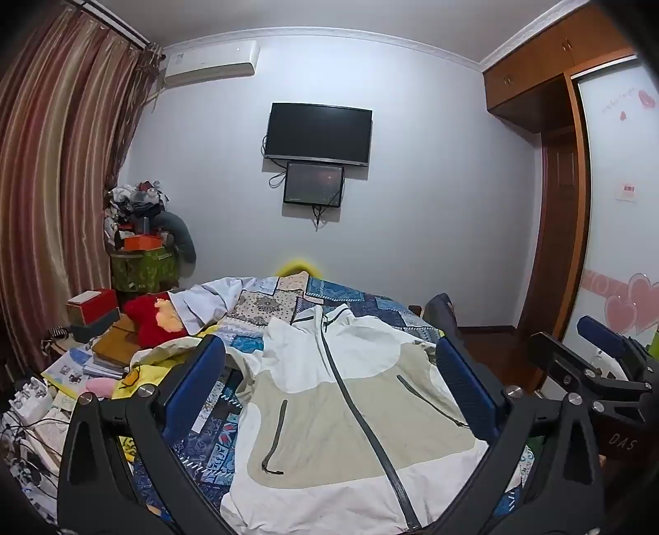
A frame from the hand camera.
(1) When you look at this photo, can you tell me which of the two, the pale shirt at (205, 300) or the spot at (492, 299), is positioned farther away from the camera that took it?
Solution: The spot at (492, 299), it's more distant.
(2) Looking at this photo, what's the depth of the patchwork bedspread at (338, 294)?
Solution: Around 1.12 m.
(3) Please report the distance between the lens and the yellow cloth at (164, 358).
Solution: That's 0.49 m.
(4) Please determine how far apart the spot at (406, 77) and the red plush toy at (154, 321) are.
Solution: Just about 2.30 m.
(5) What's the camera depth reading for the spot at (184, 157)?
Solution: Around 1.68 m.
